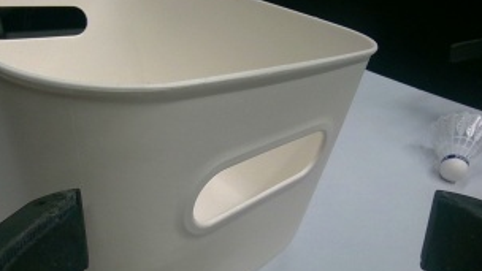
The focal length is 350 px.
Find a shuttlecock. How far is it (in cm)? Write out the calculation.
Location: (463, 143)
Opposite edges: (434, 129), (474, 155)
Size in pixels = sqrt((474 - 434)^2 + (155 - 129)^2) = 48 px
Physical size ≈ 5.1 cm
Distance from the camera = focal length * physical size / size in pixels = 350 * 5.1 / 48 = 37.2 cm
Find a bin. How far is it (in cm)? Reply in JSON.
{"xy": [149, 148], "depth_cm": 9.7}
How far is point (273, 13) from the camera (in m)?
0.225
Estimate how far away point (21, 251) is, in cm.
5.8
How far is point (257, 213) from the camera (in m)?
0.167
